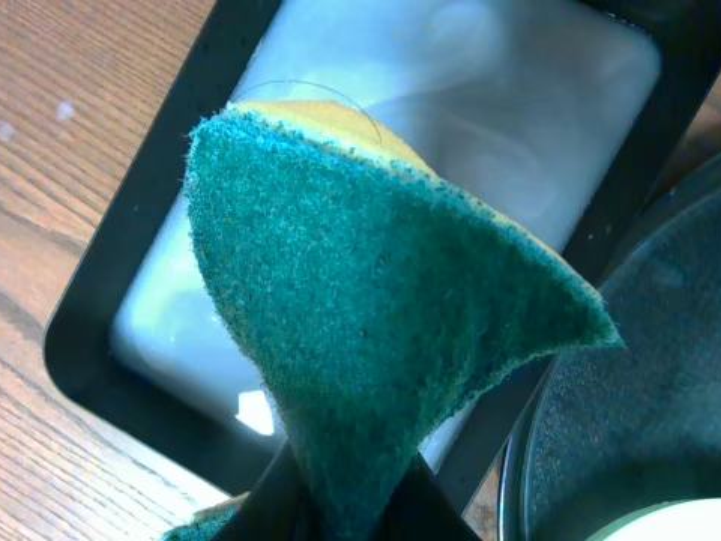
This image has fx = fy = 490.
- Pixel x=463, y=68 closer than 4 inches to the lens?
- no
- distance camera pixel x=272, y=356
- 2.7 inches
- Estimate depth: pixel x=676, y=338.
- 8.8 inches
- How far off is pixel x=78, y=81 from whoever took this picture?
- 9.5 inches
